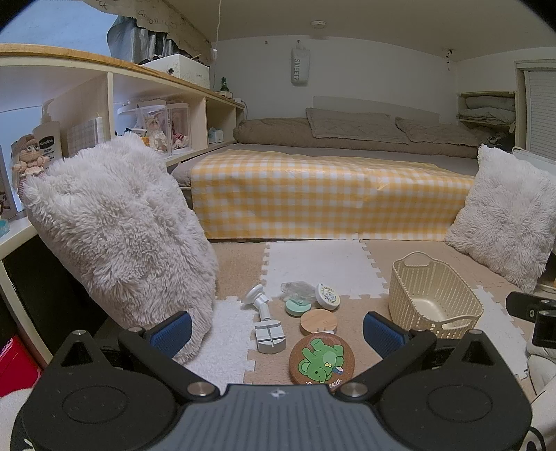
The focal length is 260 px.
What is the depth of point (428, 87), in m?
1.657
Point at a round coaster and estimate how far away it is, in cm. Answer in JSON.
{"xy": [322, 357], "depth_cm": 36.0}
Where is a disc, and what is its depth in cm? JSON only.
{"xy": [319, 322], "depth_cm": 44.7}
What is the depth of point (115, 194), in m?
0.287
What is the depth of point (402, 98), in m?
1.756
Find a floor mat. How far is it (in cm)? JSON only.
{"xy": [314, 265], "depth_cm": 65.5}
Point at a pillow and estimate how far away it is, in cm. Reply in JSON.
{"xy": [121, 226], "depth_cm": 29.2}
